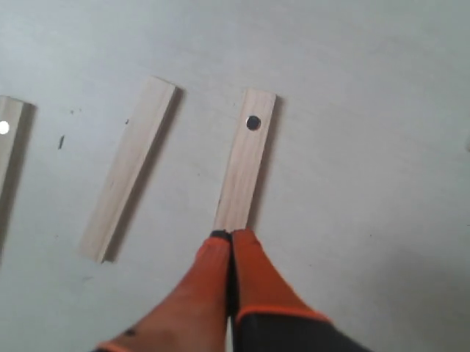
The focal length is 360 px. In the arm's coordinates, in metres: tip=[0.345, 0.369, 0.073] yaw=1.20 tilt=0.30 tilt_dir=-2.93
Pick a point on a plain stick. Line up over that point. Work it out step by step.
Plain stick: pixel (128, 169)
Where the gripper would land: (253, 208)
Gap right in the picture ≈ -0.068 m
Gap up in the picture ≈ 0.018 m
Picture right, in the arm's axes = (cos(yaw), sin(yaw)) = (cos(1.20), sin(1.20)) = (0.362, 0.932)
Picture up, in the arm's axes = (-sin(yaw), cos(yaw)) = (-0.932, 0.362)
Move = gap right × picture right + gap up × picture up = -0.068 × (0.362, 0.932) + 0.018 × (-0.932, 0.362) = (-0.041, -0.057) m
Target = tip + move = (0.345, 0.369) + (-0.041, -0.057) = (0.304, 0.312) m
Distance to move = √((-0.041)² + (-0.057)²) = 0.070 m
Lined up to begin with (within 0.02 m)? 0.070 ≥ 0.02, so no
